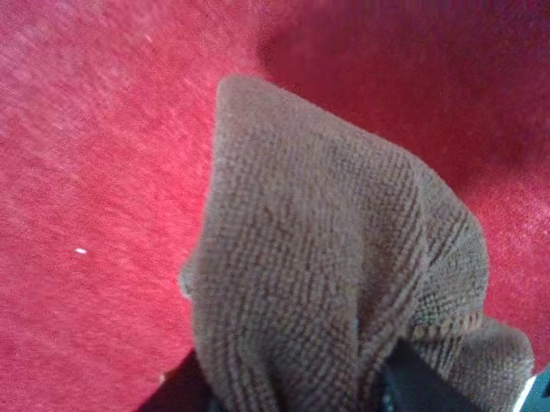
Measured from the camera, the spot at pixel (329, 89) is 207 mm away.
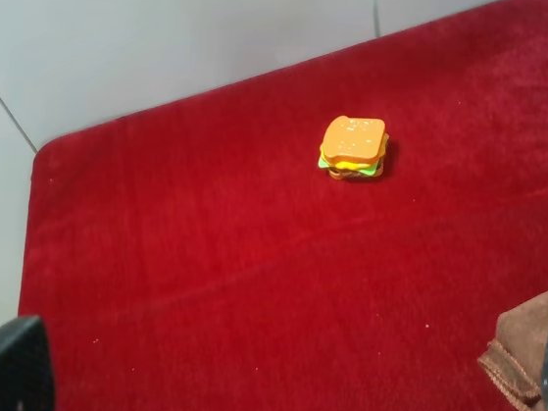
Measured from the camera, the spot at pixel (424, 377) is 396 mm away.
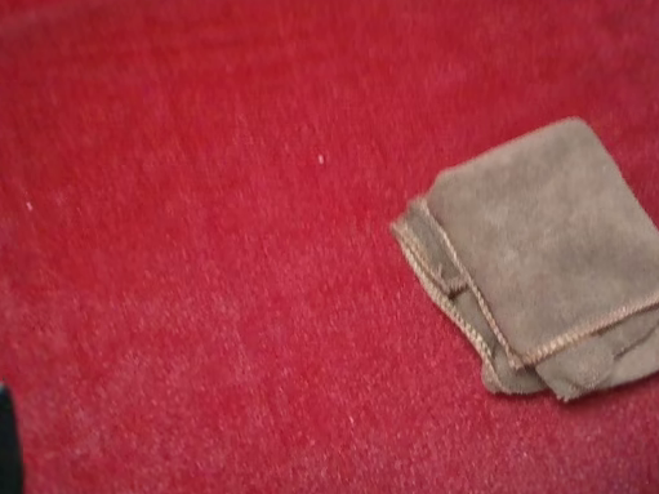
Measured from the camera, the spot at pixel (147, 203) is 332 mm away.
